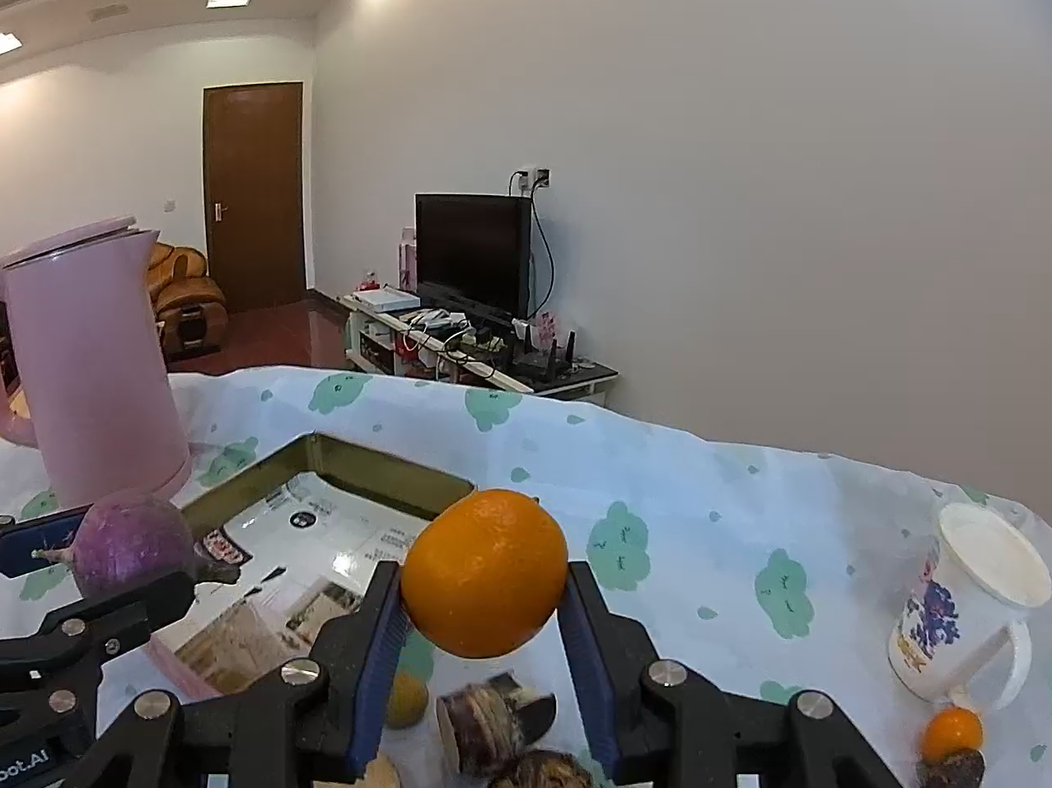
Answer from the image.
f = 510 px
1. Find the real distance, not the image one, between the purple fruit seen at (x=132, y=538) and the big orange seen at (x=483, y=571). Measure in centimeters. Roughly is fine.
About 11cm.
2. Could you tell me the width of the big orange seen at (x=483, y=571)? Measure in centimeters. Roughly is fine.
About 4cm.
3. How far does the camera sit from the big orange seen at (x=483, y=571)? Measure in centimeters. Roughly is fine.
About 10cm.
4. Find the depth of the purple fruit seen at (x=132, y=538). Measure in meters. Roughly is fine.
About 0.13m.
